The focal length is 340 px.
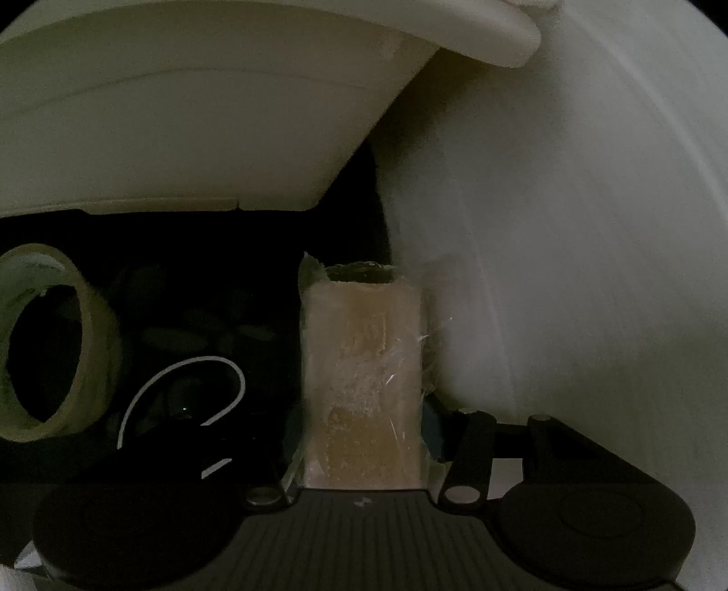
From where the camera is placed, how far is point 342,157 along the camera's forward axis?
0.468 ft

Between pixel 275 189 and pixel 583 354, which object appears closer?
pixel 583 354

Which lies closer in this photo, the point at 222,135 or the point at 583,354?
the point at 583,354

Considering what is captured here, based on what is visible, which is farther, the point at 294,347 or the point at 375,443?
the point at 294,347

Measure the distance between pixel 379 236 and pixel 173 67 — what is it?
15.3cm

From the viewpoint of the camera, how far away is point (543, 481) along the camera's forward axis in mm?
61

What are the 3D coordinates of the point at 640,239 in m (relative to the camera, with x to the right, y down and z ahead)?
(0.076, -0.022, 0.068)

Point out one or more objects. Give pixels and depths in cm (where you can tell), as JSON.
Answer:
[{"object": "white basin", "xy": [181, 113], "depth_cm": 9.3}, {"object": "tape roll", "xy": [50, 346]}]

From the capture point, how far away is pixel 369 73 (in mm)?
90

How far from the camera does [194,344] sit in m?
0.147

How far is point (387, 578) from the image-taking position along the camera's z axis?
0.042 metres

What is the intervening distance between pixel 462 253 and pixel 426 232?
3.1 cm

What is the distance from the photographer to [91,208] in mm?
131

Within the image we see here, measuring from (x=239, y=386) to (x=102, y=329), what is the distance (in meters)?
0.071

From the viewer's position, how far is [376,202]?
0.690ft

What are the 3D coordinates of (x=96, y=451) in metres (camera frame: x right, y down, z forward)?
(-0.125, 0.062, 0.112)

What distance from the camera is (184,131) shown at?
0.338 feet

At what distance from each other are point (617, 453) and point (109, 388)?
0.642ft
